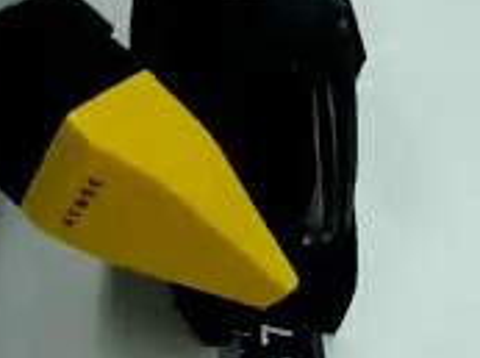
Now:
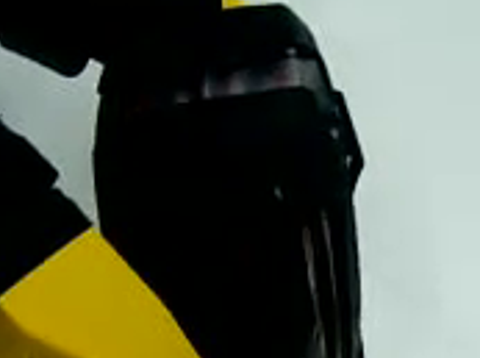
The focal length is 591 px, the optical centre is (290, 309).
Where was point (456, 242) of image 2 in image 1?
[454, 156]
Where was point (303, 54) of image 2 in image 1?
out of view
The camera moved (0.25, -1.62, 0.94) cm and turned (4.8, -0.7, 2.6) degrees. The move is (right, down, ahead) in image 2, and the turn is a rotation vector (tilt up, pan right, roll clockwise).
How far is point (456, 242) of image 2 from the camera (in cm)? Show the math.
In image 1: (454, 156)
Lens distortion: too large to triangulate
Depth by eye ≈ 17.4 cm
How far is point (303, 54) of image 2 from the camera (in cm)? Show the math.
In image 1: out of view, so can't triangulate
Depth by eye ≈ 9.8 cm
